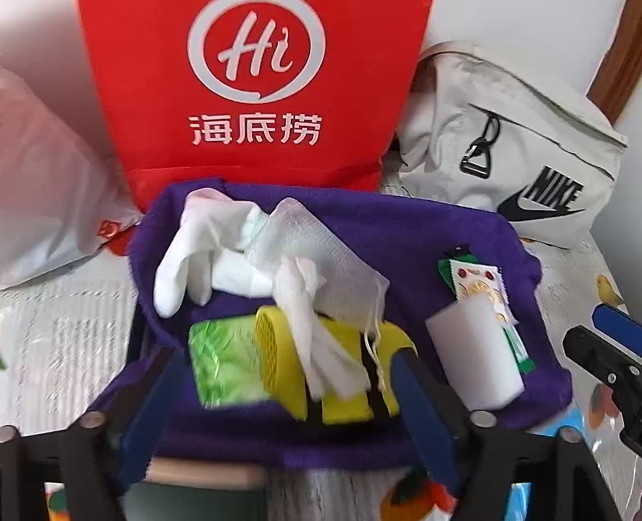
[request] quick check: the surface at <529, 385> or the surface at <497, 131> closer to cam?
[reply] The surface at <529, 385> sits closer.
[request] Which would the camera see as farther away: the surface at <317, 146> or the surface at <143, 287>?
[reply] It would be the surface at <317, 146>.
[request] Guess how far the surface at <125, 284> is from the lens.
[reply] The surface at <125, 284> sits about 237 mm away.
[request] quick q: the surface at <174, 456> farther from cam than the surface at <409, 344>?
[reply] no
